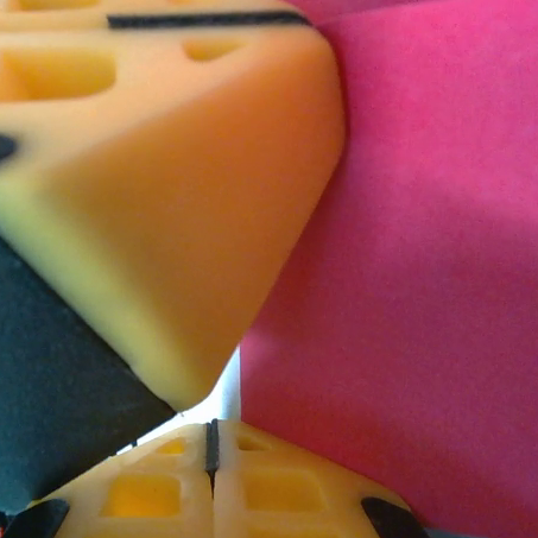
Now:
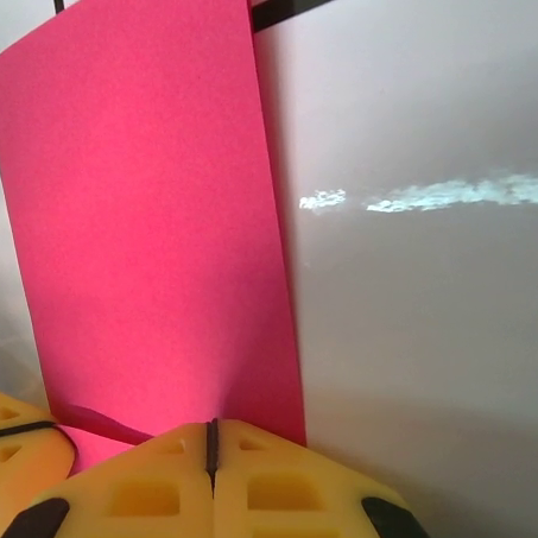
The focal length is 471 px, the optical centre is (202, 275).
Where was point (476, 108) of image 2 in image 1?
out of view
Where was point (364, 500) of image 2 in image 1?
on the gripper
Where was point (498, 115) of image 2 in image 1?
out of view
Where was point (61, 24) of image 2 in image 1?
out of view
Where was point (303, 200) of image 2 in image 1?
out of view
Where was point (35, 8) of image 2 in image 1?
out of view
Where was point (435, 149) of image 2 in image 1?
out of view
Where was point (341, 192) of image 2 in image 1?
out of view
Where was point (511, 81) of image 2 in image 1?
out of view
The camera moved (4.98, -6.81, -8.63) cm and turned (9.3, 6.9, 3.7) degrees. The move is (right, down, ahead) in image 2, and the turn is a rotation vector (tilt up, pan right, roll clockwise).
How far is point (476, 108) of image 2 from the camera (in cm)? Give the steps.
Match in image 1: out of view, so can't triangulate
Depth ~ 5.5 cm
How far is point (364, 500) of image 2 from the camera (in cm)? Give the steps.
Match in image 1: it moves with the camera, so can't triangulate
Depth ~ 6.2 cm
